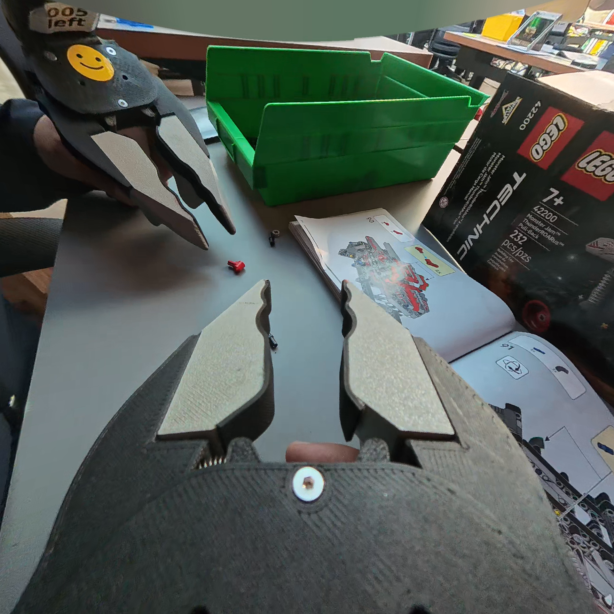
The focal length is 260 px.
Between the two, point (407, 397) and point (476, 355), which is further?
point (476, 355)

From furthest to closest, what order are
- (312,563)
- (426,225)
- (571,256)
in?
(426,225) → (571,256) → (312,563)

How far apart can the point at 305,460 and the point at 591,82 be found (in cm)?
32.2

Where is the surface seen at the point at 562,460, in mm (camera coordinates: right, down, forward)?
(157, 95, 158)

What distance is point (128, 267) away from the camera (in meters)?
0.23

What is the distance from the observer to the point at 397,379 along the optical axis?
77mm

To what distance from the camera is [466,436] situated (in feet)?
0.20

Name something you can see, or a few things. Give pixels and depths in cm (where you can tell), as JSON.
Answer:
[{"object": "black set box", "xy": [531, 199], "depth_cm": 19.8}, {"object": "green bin", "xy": [332, 149], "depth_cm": 27.7}, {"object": "open instruction booklet", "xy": [398, 282], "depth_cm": 22.9}, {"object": "black pin", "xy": [272, 340]}]

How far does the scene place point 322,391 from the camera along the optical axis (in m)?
0.18

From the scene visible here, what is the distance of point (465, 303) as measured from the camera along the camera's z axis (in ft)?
0.71

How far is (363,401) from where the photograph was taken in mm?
70

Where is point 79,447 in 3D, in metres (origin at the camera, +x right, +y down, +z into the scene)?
(-0.127, 0.079, 0.144)

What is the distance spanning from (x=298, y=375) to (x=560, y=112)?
9.89 inches

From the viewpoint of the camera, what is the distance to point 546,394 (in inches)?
6.85

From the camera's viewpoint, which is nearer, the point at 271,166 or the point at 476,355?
the point at 476,355

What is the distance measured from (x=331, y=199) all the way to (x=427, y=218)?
0.12 metres

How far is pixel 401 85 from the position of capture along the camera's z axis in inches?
15.60

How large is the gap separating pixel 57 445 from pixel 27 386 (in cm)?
5.6
